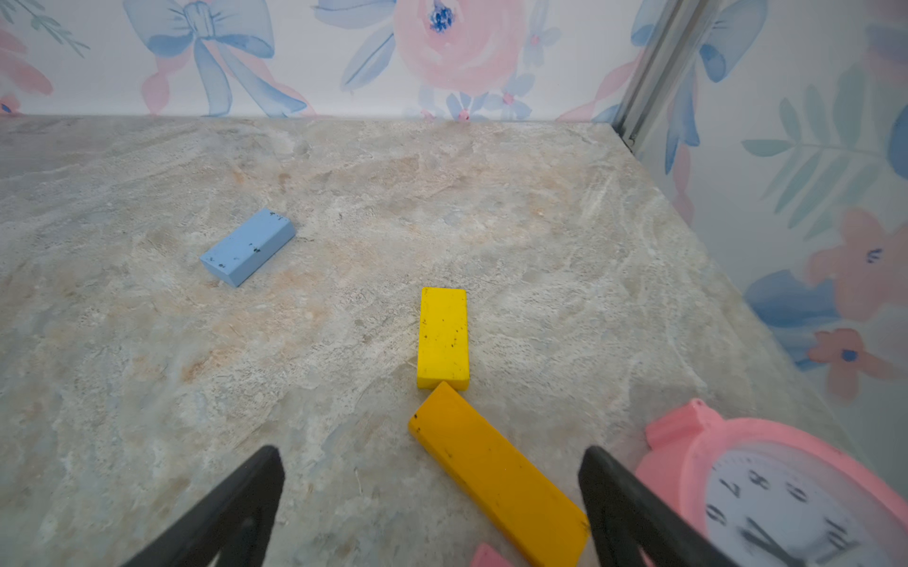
**Question:** Is the arm lined up on the dark yellow block at 495,483, give or take 5 cm?
**Answer:** No

**Question:** How far must the jaws travel forward to reach the level of the dark yellow block at 495,483?
**Answer:** Approximately 3.5 cm

